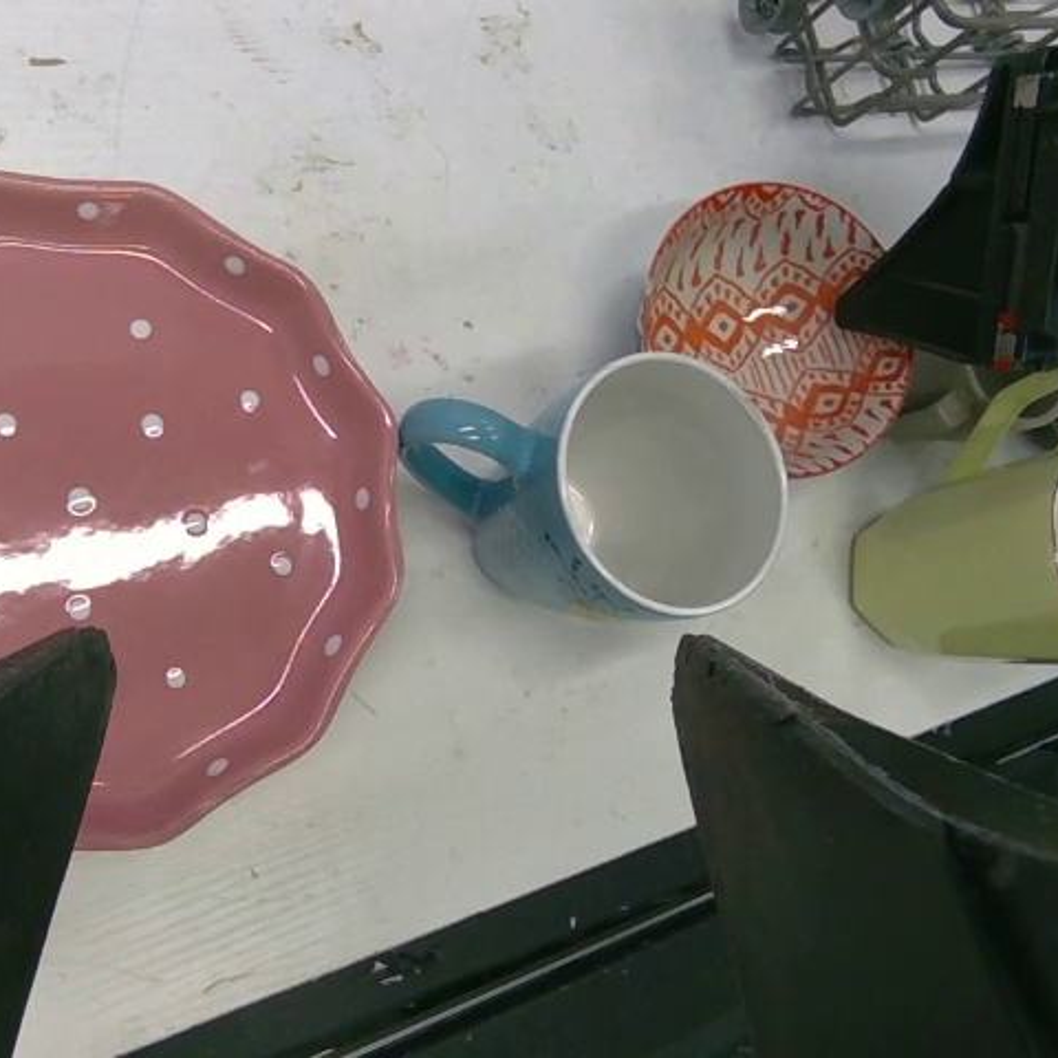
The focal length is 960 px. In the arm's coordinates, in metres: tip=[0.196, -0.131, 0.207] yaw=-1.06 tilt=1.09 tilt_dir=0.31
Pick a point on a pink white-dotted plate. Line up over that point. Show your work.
Pink white-dotted plate: at (23, 474)
Going straight down, the gripper lands at: (238, 674)
Gap right in the image ≈ -0.064 m
Gap up in the image ≈ 0.057 m
Image right, in the arm's axes = (cos(yaw), sin(yaw)) = (cos(-1.06), sin(-1.06)) = (0.489, -0.872)
Image up, in the arm's axes = (-sin(yaw), cos(yaw)) = (0.872, 0.489)
Move = gap right * image right + gap up * image up = -0.064 * (0.489, -0.872) + 0.057 * (0.872, 0.489) = (0.018, 0.084) m
New position = tip + move = (0.196, -0.131) + (0.018, 0.084) = (0.214, -0.047) m
Distance to move = sqrt(0.018^2 + 0.084^2) = 0.086 m
Already lined up (within 0.02 m)? 0.086 >= 0.02, so no
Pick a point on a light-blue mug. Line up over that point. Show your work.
Light-blue mug: at (640, 486)
Going straight down, the gripper lands at: (238, 674)
Gap right in the image ≈ 0.145 m
Gap up in the image ≈ 0.070 m
Image right, in the arm's axes = (cos(yaw), sin(yaw)) = (cos(-1.06), sin(-1.06)) = (0.489, -0.872)
Image up, in the arm's axes = (-sin(yaw), cos(yaw)) = (0.872, 0.489)
Move = gap right * image right + gap up * image up = 0.145 * (0.489, -0.872) + 0.070 * (0.872, 0.489) = (0.132, -0.092) m
New position = tip + move = (0.196, -0.131) + (0.132, -0.092) = (0.328, -0.223) m
Distance to move = sqrt(0.132^2 + (-0.092)^2) = 0.161 m
Already lined up (within 0.02 m)? 0.161 >= 0.02, so no
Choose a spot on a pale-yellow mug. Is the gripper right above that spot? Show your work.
Pale-yellow mug: at (1037, 563)
Going straight down, the gripper lands at: (238, 674)
Gap right in the image ≈ 0.273 m
Gap up in the image ≈ 0.041 m
Image right, in the arm's axes = (cos(yaw), sin(yaw)) = (cos(-1.06), sin(-1.06)) = (0.489, -0.872)
Image up, in the arm's axes = (-sin(yaw), cos(yaw)) = (0.872, 0.489)
Move = gap right * image right + gap up * image up = 0.273 * (0.489, -0.872) + 0.041 * (0.872, 0.489) = (0.169, -0.218) m
New position = tip + move = (0.196, -0.131) + (0.169, -0.218) = (0.365, -0.349) m
Distance to move = sqrt(0.169^2 + (-0.218)^2) = 0.276 m
Lined up (within 0.02 m)? 0.276 >= 0.02, so no
